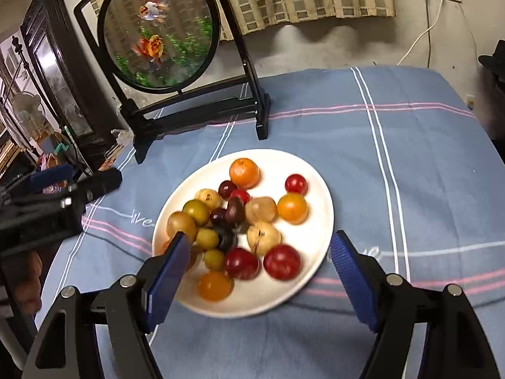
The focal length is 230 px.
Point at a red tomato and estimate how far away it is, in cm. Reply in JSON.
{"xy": [296, 182], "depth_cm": 29.6}
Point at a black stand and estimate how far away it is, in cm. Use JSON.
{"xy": [146, 129], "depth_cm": 55.4}
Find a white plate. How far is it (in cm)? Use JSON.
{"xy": [253, 297], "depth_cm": 23.0}
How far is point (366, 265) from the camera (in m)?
0.08
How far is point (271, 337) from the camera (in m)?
0.20
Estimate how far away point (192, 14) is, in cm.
33.6
